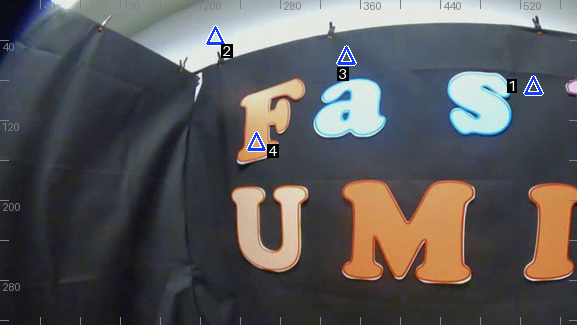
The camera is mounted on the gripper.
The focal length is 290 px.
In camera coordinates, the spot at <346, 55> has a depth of 95.1 cm.
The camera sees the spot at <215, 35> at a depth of 138.4 cm.
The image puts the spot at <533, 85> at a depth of 61.7 cm.
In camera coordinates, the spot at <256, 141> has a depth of 104.4 cm.
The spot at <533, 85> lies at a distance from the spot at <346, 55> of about 61.9 cm.
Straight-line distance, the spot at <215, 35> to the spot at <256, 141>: 83.0 cm.
